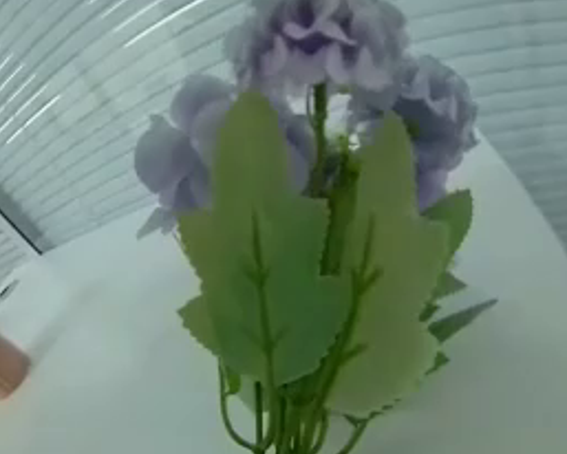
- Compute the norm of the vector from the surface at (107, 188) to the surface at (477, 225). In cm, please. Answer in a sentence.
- The distance separating the surface at (107, 188) and the surface at (477, 225) is roughly 47.6 cm.
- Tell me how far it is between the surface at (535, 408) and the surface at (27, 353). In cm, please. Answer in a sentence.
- The distance separating the surface at (535, 408) and the surface at (27, 353) is roughly 42.1 cm.
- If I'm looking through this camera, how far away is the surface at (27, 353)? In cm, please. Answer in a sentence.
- Seen from the camera, the surface at (27, 353) lies at a depth of 28.2 cm.
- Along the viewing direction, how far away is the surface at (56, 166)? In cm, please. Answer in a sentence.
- The estimated depth of the surface at (56, 166) from the camera is 46.1 cm.
